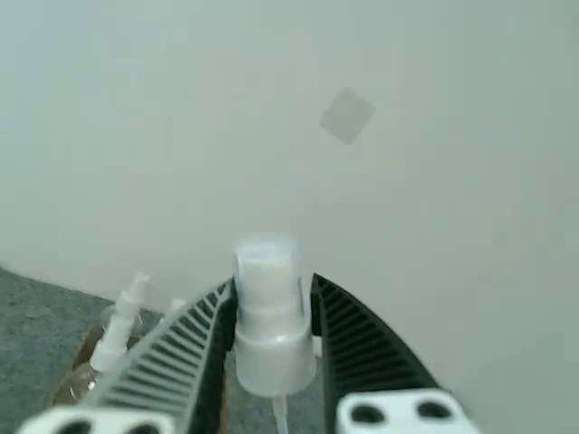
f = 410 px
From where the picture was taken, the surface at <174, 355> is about 3.6in away.
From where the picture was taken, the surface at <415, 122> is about 22.3in away.
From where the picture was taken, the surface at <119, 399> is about 3.1in away.
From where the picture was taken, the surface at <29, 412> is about 14.0in away.
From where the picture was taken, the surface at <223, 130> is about 20.5in away.
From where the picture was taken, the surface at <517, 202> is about 26.1in away.
